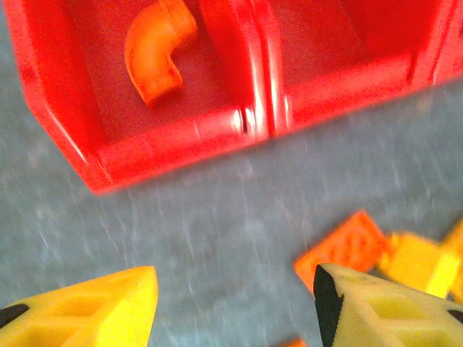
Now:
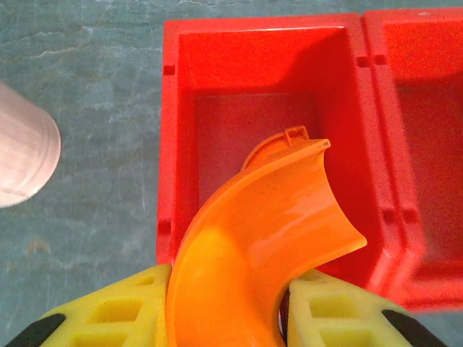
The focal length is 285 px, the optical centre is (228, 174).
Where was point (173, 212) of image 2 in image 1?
[34, 59]
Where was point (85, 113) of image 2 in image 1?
out of view
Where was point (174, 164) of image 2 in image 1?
[22, 14]
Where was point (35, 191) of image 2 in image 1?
out of view
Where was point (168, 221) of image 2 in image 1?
[31, 68]
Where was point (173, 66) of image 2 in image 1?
out of view
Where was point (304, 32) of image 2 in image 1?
out of view
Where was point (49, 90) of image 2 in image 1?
out of view
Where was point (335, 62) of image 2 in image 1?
out of view
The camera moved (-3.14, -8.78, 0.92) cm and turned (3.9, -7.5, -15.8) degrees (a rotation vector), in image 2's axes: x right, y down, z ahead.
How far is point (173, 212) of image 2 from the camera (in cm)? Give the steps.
Same point in image 1: (34, 59)
Lens distortion: small
Without the rotation = (34, 59) rotated by (-3.9, 7.5, 15.8) degrees = (120, 49)
Disparity in y = 49 − 212 = -163 px
Pixels from centre = 49 − 174 = -125 px
Depth = (focal length × move down − pixels from centre × move ahead) / disparity = (285 × (-8.78) − (-125) × 0.92) / (-163) = (-2502.3 − (-115)) / (-163) = -2387.3 / (-163) = 14.6 cm
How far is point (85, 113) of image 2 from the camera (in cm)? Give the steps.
Same point in image 1: out of view, so can't triangulate
Estimated depth ≈ 24.5 cm
